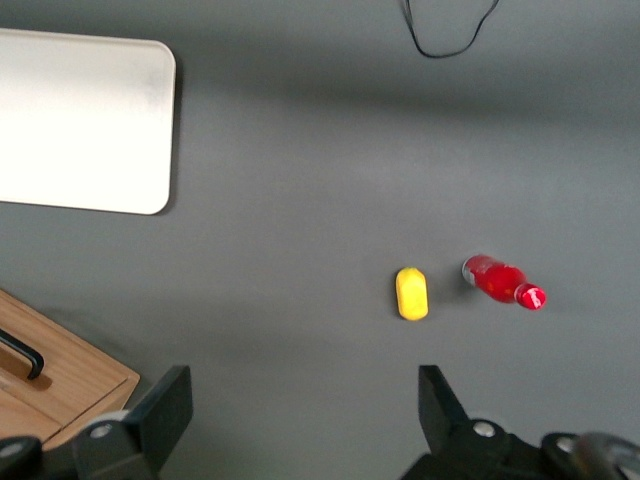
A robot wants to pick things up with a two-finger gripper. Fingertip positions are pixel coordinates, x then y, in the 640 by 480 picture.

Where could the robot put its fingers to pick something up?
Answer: [[504, 318], [530, 263]]

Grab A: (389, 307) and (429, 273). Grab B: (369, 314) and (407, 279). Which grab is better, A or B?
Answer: A

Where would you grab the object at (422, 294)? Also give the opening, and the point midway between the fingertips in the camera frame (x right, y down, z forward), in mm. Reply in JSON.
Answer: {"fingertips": [[389, 294], [429, 290]], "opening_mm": 62, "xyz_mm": [131, 80, 596]}

